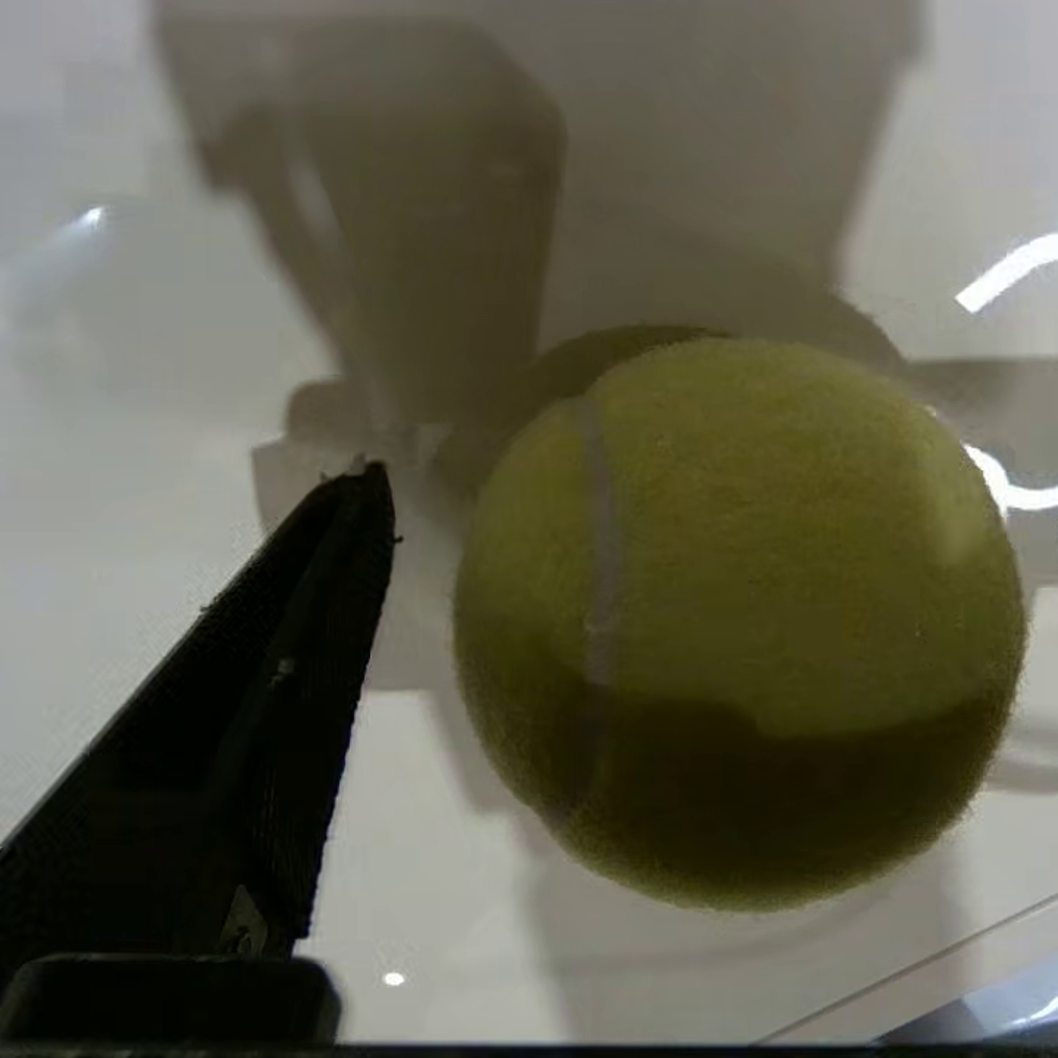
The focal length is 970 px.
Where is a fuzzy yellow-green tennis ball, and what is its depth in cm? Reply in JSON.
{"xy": [742, 619], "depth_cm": 8.6}
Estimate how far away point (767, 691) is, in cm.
8.6
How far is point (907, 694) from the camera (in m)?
0.09
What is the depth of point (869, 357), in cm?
13.3
